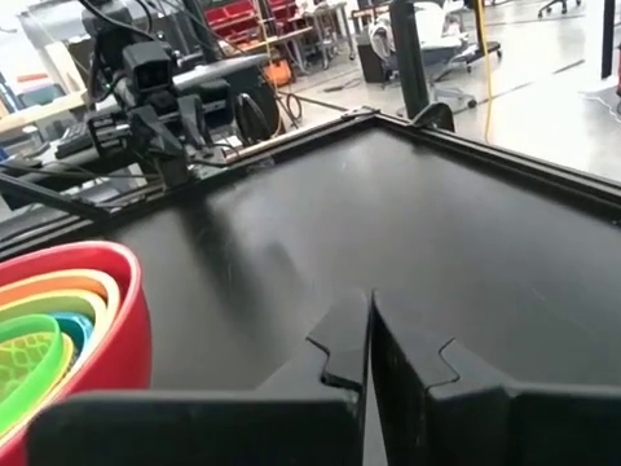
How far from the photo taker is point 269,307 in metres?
0.337

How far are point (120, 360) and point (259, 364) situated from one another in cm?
10.1

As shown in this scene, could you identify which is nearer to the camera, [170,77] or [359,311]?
[359,311]

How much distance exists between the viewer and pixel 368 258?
0.370 m

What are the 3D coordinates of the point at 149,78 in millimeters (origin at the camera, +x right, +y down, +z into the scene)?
(-200, -192, 524)

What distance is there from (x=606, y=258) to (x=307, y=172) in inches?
15.14

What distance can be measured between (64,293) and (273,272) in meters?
0.165

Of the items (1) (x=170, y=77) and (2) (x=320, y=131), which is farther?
(2) (x=320, y=131)

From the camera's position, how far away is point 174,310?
1.186 feet

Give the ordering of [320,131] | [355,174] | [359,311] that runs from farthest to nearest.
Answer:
[320,131] → [355,174] → [359,311]

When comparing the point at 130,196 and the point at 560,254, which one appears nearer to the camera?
the point at 560,254

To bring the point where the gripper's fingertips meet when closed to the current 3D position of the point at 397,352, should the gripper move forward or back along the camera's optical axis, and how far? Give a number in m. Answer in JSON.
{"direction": "back", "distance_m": 0.037}

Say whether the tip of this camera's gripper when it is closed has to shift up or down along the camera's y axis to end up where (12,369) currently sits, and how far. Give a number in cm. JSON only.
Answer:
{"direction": "down", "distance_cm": 6.6}

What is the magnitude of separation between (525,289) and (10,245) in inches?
25.30

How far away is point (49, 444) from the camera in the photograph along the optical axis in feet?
0.112

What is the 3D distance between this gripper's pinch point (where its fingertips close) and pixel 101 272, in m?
0.224

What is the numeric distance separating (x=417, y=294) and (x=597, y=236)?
15.8 centimetres

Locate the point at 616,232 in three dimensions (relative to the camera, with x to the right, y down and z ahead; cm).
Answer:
(24.6, -0.1, 32.7)

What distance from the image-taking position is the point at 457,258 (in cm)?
34.3

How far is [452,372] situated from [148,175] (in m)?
0.663

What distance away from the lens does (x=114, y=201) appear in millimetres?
634

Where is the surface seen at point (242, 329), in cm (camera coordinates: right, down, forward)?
(-5.1, 7.3, 31.9)

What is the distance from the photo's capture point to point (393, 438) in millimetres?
78

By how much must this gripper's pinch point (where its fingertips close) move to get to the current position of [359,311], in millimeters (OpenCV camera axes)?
(-3, -3, -23)

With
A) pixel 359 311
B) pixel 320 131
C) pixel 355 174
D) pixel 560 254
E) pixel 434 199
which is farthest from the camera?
pixel 320 131

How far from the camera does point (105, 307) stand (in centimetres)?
25.3

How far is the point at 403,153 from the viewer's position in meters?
0.587
